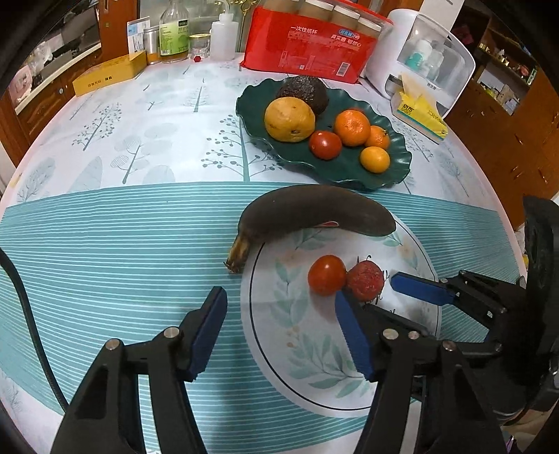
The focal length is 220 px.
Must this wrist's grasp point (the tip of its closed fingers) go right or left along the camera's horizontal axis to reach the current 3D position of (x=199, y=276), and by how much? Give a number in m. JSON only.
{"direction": "left", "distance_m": 0.057}

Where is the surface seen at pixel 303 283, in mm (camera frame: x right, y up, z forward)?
(19, -36, 160)

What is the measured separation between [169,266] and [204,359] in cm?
9.7

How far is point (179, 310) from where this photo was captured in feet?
0.437

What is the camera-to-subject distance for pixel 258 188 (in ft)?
0.639

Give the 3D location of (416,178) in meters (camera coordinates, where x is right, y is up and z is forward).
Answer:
(0.204, 0.086, 0.263)

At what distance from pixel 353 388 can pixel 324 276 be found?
9.4 centimetres

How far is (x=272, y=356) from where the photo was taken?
0.430 ft

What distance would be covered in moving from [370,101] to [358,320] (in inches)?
18.68

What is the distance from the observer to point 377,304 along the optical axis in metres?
0.163

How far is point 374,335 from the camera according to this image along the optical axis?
7.3cm

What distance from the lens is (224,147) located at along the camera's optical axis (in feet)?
0.700

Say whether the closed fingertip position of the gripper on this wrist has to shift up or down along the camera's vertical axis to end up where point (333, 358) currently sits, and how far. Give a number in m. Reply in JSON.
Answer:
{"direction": "down", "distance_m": 0.055}

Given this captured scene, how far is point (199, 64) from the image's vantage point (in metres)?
0.339

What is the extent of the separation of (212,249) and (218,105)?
219mm

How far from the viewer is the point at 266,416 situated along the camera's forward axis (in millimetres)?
109

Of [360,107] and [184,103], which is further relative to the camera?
[360,107]

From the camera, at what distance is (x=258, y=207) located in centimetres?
15.0

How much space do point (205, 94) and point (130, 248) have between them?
26.0 centimetres

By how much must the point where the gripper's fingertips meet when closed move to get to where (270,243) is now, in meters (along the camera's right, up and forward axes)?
(-0.006, 0.029, 0.040)

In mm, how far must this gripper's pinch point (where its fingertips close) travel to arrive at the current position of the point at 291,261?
41

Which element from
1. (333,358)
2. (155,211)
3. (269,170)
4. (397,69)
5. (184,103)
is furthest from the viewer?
(397,69)

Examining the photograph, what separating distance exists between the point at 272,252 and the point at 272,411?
12.1cm

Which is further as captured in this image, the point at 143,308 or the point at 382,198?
the point at 382,198

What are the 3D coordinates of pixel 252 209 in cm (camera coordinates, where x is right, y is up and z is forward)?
(-1.8, 1.9, 15.1)

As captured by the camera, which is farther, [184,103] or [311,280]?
[184,103]

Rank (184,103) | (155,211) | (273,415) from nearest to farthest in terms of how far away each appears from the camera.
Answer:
(273,415)
(155,211)
(184,103)
